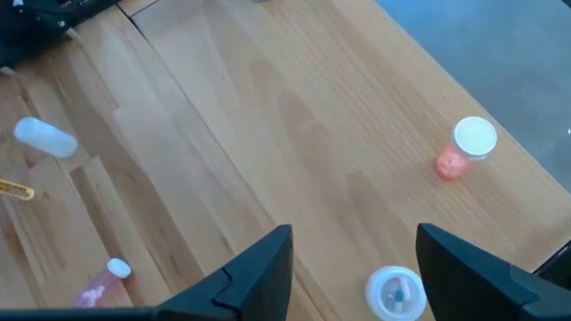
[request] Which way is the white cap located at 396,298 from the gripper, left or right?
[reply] right
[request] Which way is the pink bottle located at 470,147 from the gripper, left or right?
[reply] right
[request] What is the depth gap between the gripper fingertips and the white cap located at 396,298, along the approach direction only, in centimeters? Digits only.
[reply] 5.9
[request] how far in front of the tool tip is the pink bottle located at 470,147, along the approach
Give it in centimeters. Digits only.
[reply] 10.6
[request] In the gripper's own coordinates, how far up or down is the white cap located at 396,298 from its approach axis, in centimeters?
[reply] down: 7.4
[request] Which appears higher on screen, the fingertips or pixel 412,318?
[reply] the fingertips
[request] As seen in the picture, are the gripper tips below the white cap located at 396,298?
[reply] no
